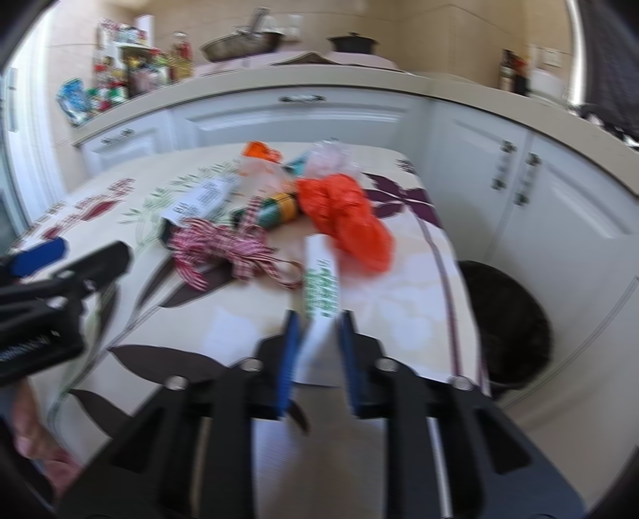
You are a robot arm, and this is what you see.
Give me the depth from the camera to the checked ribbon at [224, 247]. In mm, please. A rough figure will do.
153
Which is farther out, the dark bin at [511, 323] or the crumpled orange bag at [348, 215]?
dark bin
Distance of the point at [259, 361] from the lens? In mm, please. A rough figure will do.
85
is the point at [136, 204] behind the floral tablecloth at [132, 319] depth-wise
Yes.
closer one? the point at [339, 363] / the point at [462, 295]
point at [339, 363]
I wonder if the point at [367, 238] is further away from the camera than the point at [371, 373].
Yes.
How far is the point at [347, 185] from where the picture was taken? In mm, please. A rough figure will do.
169
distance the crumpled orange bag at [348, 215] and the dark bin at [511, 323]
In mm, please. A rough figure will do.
477
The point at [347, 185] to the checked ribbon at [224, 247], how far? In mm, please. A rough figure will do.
95
